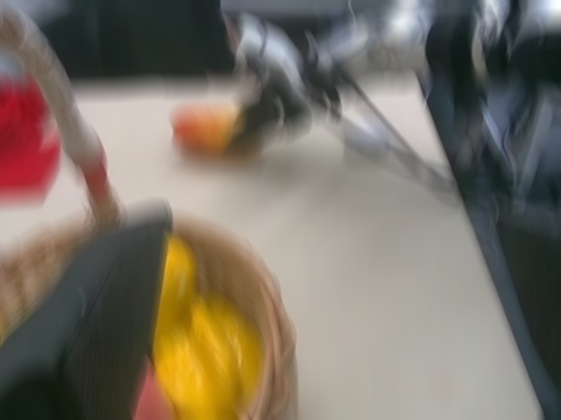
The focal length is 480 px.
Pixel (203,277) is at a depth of 32.0 centimeters.
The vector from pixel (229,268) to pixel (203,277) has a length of 3.2 centimeters.
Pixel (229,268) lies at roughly 29.6 centimeters from the camera.
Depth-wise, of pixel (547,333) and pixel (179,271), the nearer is pixel (547,333).
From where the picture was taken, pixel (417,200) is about 49.6 centimeters away.
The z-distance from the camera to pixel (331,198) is 50.4 centimeters.
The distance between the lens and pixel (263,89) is 49.6 centimeters.
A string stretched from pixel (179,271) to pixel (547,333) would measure 24.3 centimeters.
